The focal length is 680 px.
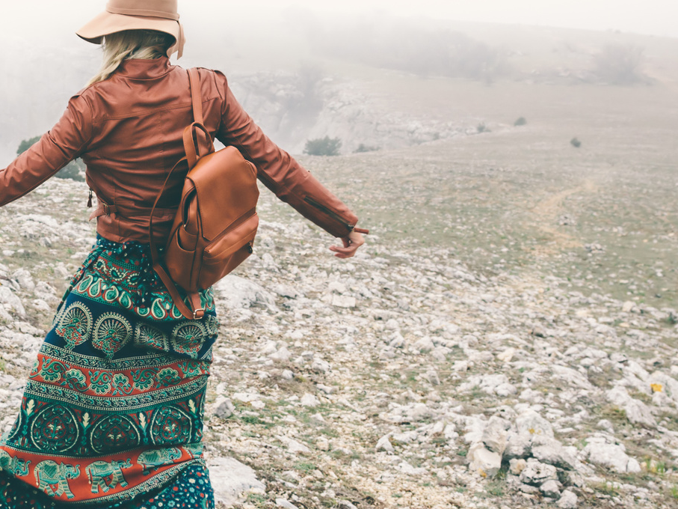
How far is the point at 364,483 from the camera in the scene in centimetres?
510

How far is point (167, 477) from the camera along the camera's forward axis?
2.81 m

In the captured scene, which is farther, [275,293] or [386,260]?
[386,260]

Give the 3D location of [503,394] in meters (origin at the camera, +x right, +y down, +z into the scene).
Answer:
(1.62, 1.37, 6.99)

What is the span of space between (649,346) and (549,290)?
3077mm

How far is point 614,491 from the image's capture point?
5.35 metres

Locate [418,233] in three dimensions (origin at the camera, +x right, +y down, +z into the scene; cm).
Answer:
(190, -55, 1664)

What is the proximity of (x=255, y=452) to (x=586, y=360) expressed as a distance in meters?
4.65

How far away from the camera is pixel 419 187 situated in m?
23.5

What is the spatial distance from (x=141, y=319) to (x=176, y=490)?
2.30 feet

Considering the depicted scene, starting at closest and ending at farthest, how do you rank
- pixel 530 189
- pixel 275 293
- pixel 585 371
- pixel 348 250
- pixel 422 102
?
pixel 348 250, pixel 585 371, pixel 275 293, pixel 530 189, pixel 422 102

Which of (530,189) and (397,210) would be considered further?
(530,189)

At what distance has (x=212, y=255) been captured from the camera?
8.75 feet

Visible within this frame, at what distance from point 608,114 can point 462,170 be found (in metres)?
34.0

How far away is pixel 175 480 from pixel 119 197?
1.19m

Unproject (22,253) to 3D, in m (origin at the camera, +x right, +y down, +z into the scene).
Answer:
(-4.12, -0.02, 8.68)

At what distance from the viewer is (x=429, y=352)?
848 centimetres

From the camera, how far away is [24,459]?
276cm

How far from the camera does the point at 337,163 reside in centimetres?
3004

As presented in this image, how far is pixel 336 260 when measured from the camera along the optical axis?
1200 cm

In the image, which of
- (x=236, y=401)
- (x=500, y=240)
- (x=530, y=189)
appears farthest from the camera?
(x=530, y=189)

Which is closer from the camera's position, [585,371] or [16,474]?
[16,474]

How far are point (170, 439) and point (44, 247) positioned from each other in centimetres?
720
